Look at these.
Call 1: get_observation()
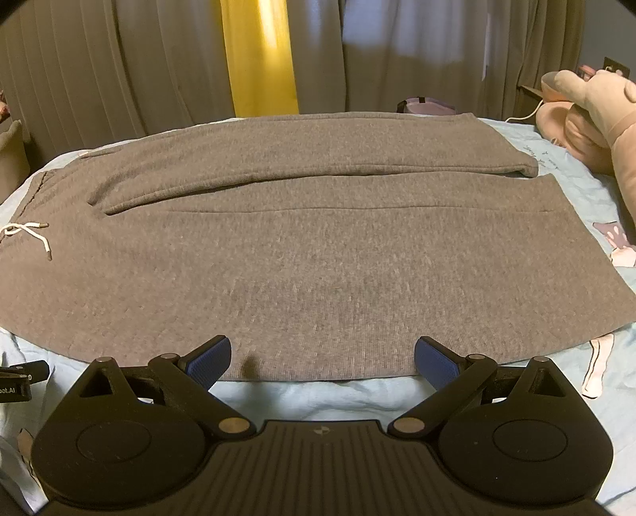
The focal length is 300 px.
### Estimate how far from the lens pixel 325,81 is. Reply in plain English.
It's 1008mm away.

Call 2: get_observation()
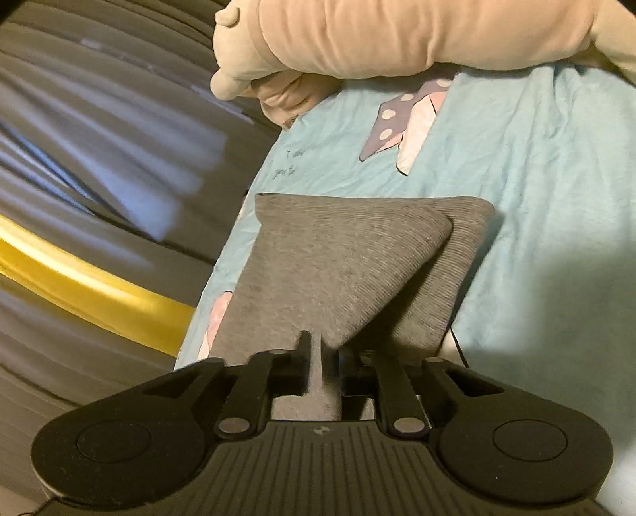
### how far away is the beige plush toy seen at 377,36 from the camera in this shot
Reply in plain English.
Somewhere near 200mm.

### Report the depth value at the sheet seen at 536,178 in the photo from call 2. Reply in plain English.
Roughly 127mm from the viewpoint.

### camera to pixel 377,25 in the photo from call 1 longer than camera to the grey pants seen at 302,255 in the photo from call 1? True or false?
True.

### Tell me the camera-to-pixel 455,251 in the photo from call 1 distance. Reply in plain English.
It's 232mm away.

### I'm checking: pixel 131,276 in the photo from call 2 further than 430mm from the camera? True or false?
True.

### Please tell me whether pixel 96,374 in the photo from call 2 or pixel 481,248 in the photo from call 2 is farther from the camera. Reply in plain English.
Pixel 96,374 in the photo from call 2, by depth.

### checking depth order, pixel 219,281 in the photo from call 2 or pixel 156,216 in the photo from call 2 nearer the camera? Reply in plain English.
That's pixel 219,281 in the photo from call 2.

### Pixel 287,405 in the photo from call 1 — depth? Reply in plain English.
160mm, roughly.

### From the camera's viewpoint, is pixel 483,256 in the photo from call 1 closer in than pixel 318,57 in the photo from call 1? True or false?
True.

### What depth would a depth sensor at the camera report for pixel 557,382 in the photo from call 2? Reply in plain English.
Depth: 86mm.

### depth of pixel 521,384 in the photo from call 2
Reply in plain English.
Close to 100mm.

